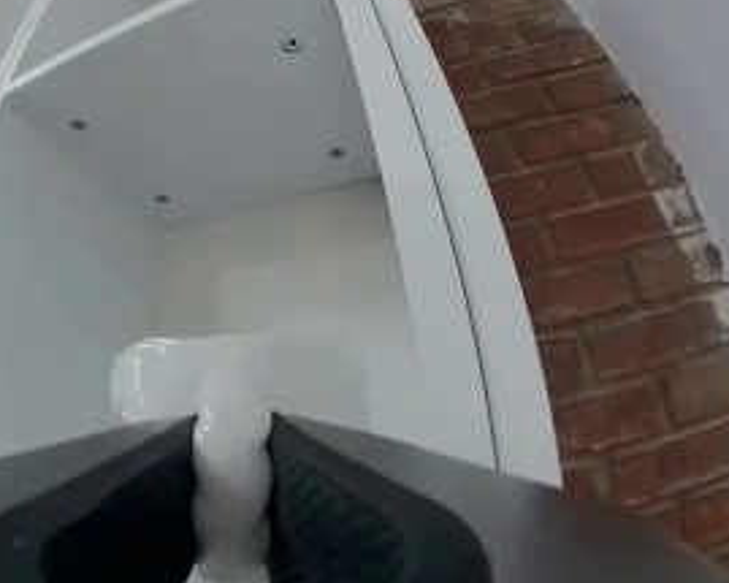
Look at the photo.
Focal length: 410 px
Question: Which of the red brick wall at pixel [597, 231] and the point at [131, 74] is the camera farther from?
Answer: The red brick wall at pixel [597, 231].

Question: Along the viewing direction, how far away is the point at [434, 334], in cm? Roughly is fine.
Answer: Approximately 12 cm.

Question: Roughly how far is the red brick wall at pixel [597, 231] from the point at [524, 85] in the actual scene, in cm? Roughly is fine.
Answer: Approximately 21 cm.

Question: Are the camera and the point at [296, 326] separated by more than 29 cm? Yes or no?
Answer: Yes.

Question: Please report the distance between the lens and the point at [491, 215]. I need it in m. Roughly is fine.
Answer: Approximately 0.13 m.

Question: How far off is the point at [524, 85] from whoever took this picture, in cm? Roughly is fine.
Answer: Approximately 49 cm.

